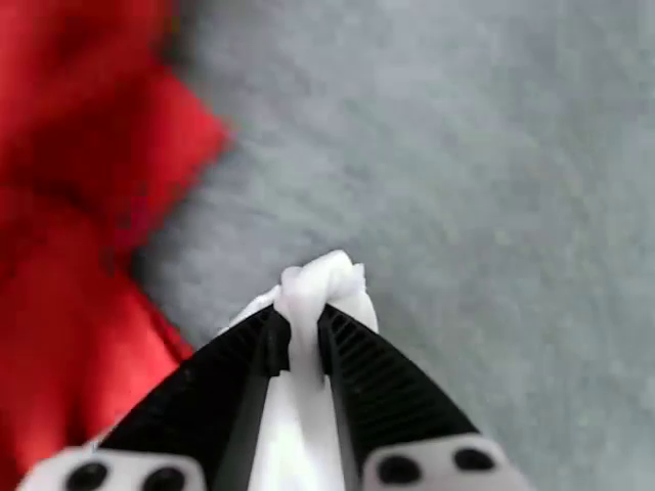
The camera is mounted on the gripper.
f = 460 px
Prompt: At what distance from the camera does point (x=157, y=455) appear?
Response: 7.9 centimeters

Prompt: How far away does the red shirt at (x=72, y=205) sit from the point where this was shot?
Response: 11.6 centimeters

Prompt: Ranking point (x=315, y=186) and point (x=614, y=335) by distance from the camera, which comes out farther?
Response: point (x=614, y=335)

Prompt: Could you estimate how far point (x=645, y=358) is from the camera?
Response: 15.4 centimeters

